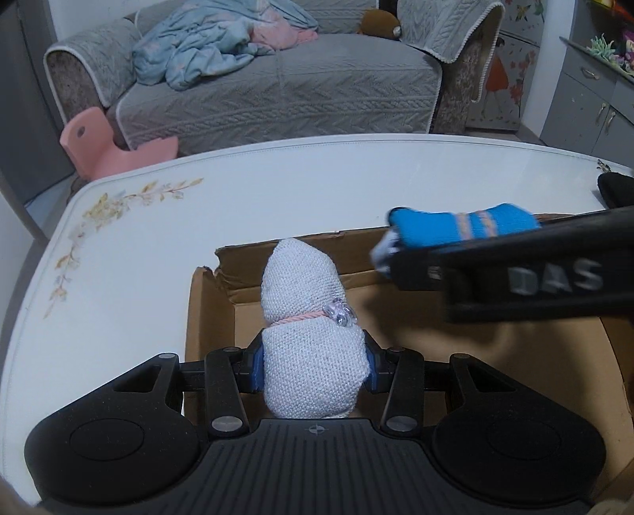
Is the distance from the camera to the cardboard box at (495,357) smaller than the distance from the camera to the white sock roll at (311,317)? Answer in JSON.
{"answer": false}
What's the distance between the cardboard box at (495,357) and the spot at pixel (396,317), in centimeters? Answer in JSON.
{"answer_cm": 7.6}
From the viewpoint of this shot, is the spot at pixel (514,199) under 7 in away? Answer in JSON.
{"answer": false}
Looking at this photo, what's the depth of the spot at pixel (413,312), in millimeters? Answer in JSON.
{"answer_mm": 191}
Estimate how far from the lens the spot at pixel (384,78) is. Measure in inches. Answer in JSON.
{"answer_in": 32.3}
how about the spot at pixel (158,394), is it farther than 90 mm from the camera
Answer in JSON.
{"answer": false}
